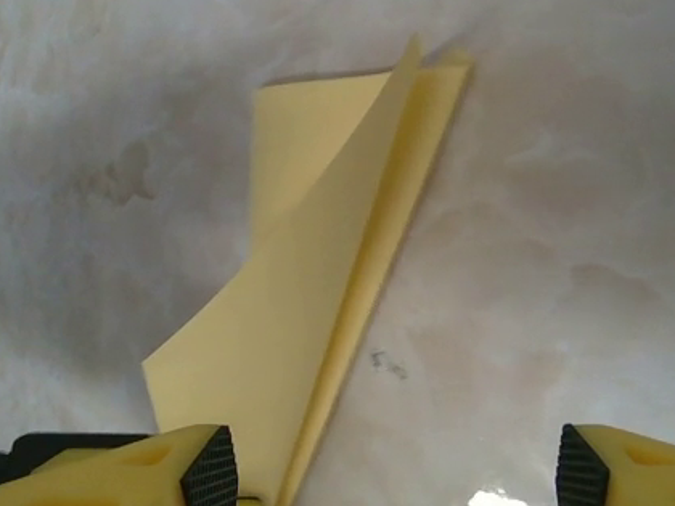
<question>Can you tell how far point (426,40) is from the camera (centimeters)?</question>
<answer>approx. 16.4 centimeters</answer>
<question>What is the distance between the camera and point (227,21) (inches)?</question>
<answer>approx. 9.0 inches</answer>
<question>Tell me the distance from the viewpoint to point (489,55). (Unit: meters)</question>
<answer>approx. 0.150 meters</answer>
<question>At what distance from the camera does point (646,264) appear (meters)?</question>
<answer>approx. 0.126 meters</answer>
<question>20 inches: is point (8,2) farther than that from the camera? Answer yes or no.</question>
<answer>no</answer>
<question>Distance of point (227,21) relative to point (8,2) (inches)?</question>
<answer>approx. 9.2 inches</answer>
